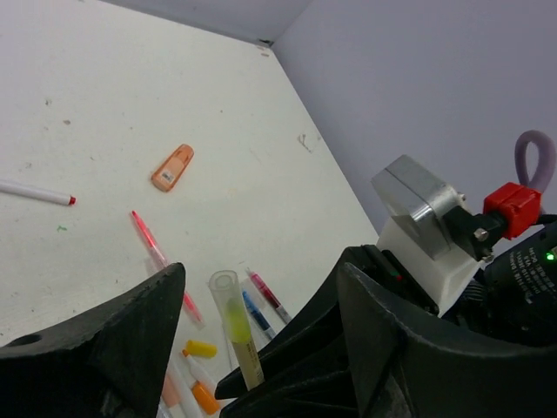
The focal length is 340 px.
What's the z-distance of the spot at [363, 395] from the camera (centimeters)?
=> 11
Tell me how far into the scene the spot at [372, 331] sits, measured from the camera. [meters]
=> 0.10
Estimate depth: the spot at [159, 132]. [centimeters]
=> 44
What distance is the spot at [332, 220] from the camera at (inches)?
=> 25
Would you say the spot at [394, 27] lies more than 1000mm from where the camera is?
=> nope
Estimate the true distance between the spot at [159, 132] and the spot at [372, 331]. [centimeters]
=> 42
